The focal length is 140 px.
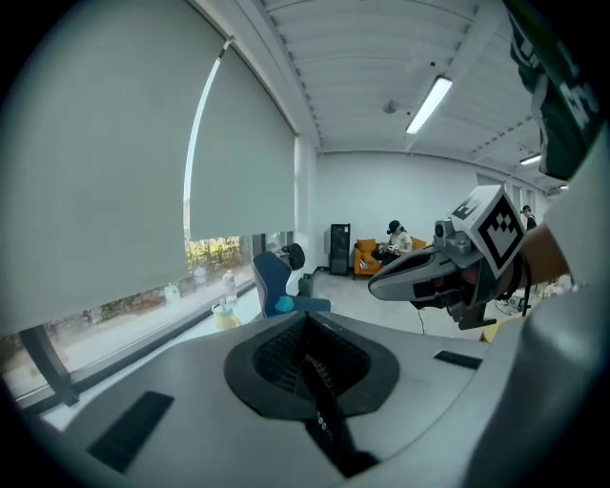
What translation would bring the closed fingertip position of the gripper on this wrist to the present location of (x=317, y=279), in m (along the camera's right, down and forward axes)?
(0.270, 0.797, 2.945)

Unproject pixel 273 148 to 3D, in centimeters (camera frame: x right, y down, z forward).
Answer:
(-40.0, -115.9, 159.7)

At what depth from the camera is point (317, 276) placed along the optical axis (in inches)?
127.05

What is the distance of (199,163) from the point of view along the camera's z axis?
709 millimetres

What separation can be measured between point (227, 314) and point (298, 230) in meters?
1.921

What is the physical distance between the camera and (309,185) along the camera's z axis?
2.530m

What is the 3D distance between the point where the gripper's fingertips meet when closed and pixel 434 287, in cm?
12.9

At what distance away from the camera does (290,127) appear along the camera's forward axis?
2.067 metres

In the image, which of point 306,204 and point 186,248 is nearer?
point 186,248

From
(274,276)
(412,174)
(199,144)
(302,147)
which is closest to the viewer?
(199,144)

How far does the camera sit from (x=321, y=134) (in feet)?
9.411

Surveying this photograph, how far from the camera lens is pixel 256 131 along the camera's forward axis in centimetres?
123.3

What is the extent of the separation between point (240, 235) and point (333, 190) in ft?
9.416

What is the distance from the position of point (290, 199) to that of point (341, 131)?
6.828 ft

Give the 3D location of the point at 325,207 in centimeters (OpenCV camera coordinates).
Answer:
(51.0, -83.7, 352.1)

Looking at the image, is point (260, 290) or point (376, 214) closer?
point (260, 290)

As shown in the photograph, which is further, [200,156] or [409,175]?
[409,175]

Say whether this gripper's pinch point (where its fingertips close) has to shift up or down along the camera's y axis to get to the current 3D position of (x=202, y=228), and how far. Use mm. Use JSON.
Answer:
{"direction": "up", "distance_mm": 131}

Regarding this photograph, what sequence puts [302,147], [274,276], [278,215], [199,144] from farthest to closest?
[302,147], [278,215], [274,276], [199,144]

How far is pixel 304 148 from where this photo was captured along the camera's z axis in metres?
2.391

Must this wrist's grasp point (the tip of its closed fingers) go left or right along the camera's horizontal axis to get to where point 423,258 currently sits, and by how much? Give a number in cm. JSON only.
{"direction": "right", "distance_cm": 15.1}

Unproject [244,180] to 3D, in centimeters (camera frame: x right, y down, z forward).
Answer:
(-53.0, -52.7, 115.2)

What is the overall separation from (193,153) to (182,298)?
95.3 centimetres

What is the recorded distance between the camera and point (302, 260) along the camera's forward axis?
91.46 inches

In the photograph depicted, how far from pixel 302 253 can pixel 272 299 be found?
1.414 metres

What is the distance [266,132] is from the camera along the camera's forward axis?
1.407 m

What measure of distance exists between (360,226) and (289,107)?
9.255 feet
